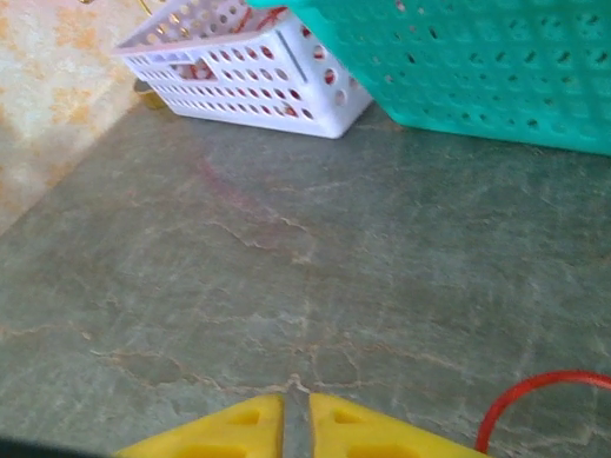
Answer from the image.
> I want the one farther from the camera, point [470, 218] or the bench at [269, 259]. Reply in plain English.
Given point [470, 218] and the bench at [269, 259], the farther one from the lens is the bench at [269, 259].
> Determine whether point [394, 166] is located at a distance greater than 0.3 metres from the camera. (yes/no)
No
